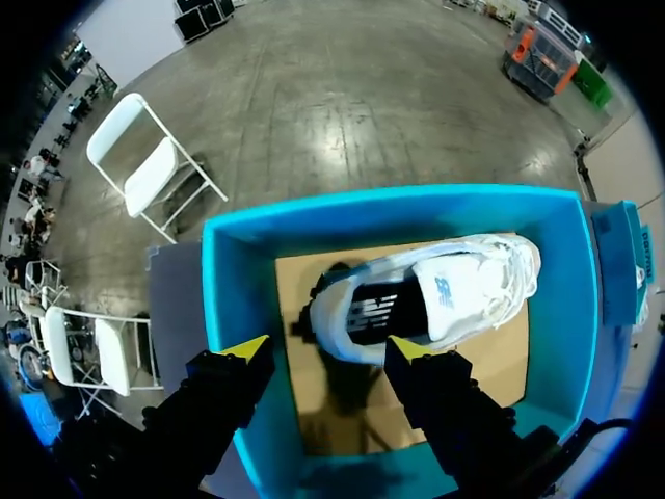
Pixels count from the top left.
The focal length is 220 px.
From the viewpoint of this photo, the white sneaker located at (457, 291) is 14.9cm away.
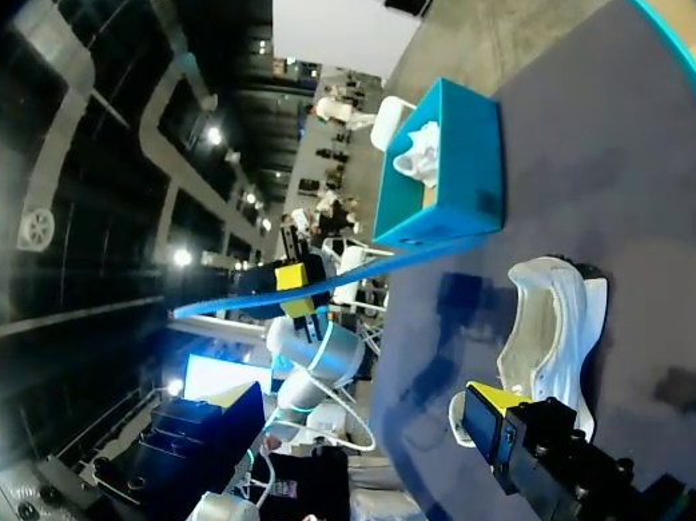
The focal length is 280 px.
From the viewpoint of this photo, the shoe located at (563, 314) is 21.1cm away.
